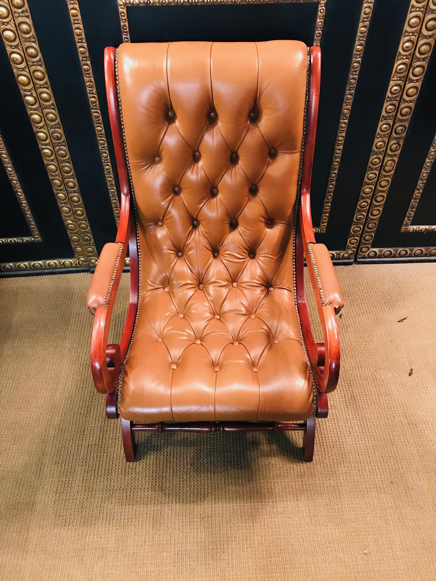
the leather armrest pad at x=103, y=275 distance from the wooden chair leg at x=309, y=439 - 0.76m.
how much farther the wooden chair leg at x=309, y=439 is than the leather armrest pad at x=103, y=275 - 0.23m.
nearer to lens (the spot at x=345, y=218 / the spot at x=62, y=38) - The spot at x=62, y=38.
